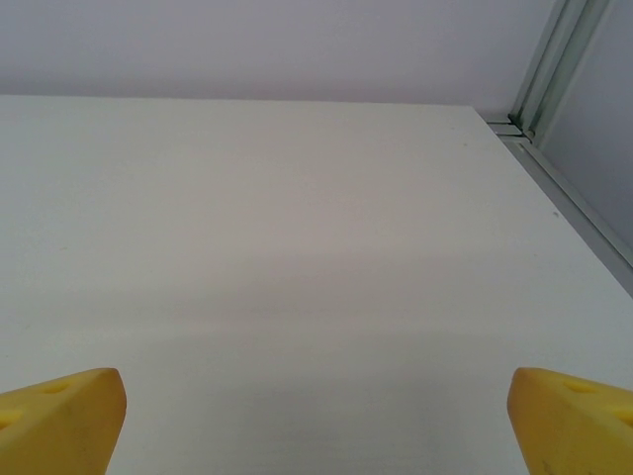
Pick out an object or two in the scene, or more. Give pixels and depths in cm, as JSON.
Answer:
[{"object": "rail", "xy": [554, 69], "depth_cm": 43.2}]

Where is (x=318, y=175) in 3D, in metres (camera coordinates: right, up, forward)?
(0.000, 0.053, 0.336)

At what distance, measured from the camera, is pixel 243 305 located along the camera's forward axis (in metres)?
0.230

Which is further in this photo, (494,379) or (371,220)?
(371,220)

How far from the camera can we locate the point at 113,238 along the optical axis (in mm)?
259

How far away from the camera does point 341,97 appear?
46.1cm

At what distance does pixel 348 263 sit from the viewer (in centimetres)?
26.2

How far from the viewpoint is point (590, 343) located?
0.751ft

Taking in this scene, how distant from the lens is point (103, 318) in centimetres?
21.4

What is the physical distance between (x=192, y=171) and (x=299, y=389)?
207 mm

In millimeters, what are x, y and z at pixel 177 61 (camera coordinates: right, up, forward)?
(-155, 192, 421)

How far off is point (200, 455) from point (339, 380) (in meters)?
0.074

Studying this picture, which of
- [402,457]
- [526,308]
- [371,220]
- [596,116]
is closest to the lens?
[402,457]

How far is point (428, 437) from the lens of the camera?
0.596ft

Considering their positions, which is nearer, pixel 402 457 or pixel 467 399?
pixel 402 457

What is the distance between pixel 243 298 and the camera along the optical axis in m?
0.233

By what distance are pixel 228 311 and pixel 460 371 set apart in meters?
0.134

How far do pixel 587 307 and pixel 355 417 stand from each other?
0.575 feet
